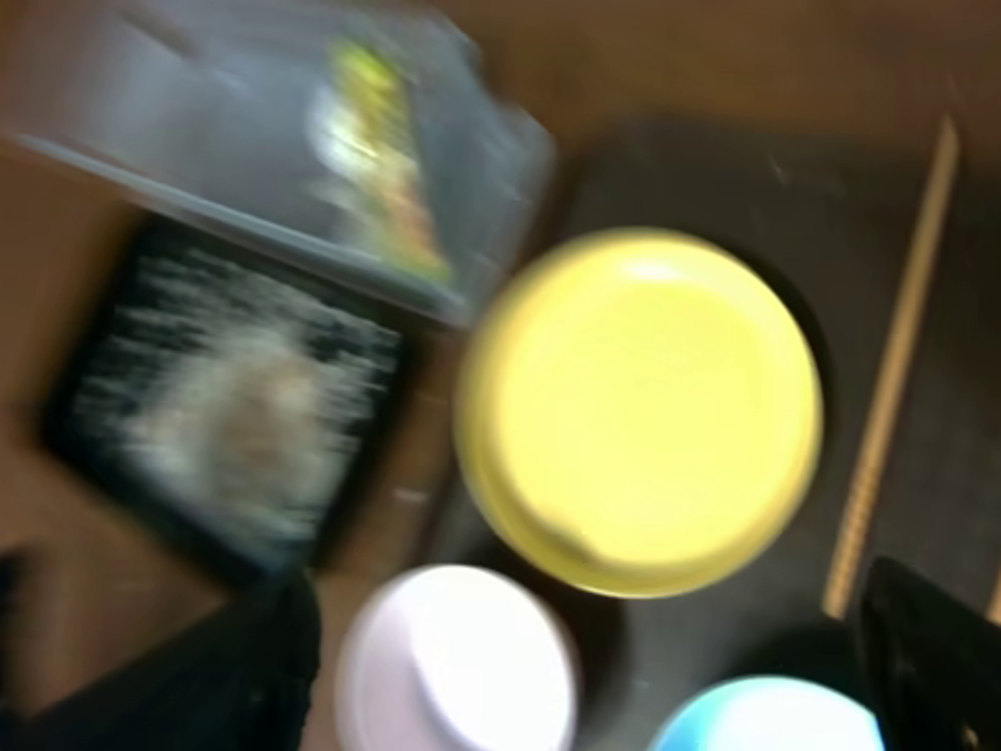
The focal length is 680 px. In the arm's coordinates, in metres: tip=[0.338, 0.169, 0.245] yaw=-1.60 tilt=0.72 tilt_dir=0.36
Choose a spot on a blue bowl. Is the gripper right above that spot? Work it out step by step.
Blue bowl: pixel (764, 712)
Where the gripper would land: (739, 560)
Error right in the picture ≈ 0.009 m
Error up in the picture ≈ -0.065 m
Picture right, in the arm's axes = (cos(yaw), sin(yaw)) = (cos(-1.60), sin(-1.60)) = (-0.029, -1.000)
Picture up, in the arm's axes = (-sin(yaw), cos(yaw)) = (1.000, -0.029)
Move = error right · picture right + error up · picture up = 0.009 · (-0.029, -1.000) + (-0.065) · (1.000, -0.029) = (-0.065, -0.007) m
New position = tip + move = (0.338, 0.169) + (-0.065, -0.007) = (0.273, 0.162) m
Distance to move = √((-0.065)² + (-0.007)²) = 0.065 m
Lined up (within 0.02 m)? 0.065 ≥ 0.02, so no
